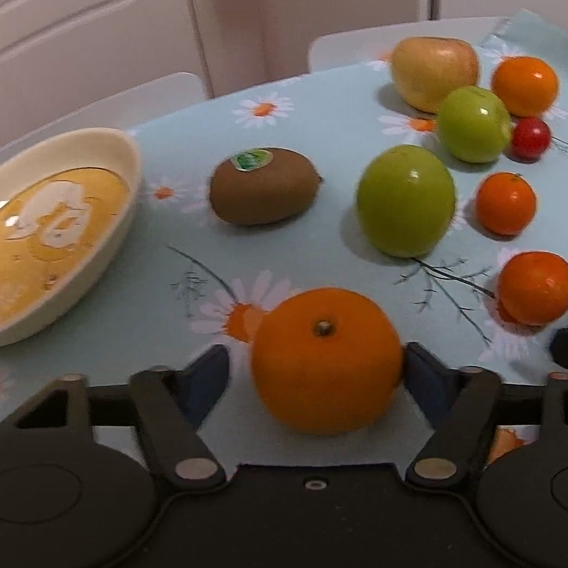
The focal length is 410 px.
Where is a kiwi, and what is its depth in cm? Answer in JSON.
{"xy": [259, 186], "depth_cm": 21.1}
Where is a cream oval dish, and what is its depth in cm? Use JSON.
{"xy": [29, 240], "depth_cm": 23.8}
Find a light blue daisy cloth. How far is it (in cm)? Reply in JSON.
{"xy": [159, 306], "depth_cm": 20.3}
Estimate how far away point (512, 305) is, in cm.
16.7
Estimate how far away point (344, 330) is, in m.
0.136
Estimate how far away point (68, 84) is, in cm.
94.8
